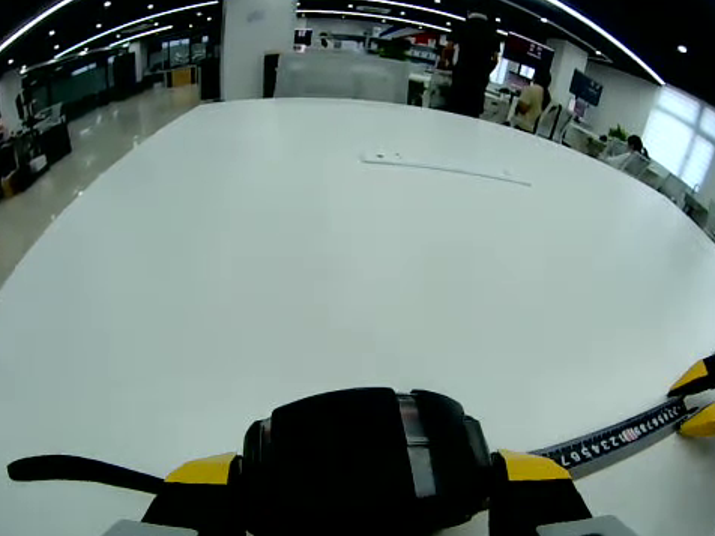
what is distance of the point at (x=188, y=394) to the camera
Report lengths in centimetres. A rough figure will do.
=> 16 centimetres
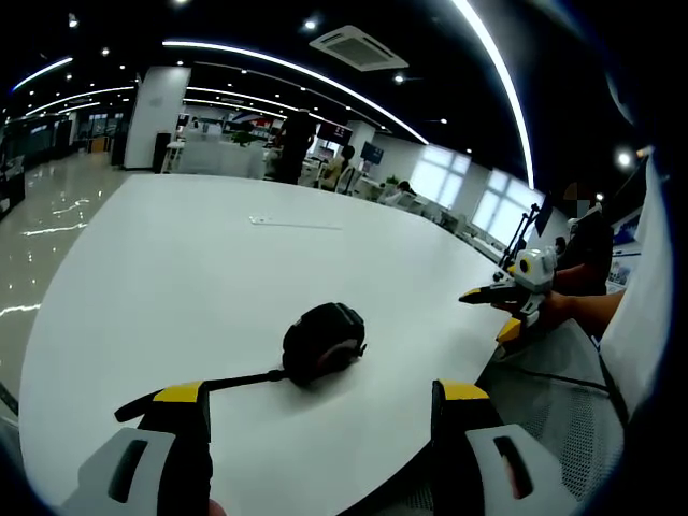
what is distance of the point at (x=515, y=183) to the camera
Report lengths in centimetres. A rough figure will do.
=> 390 centimetres
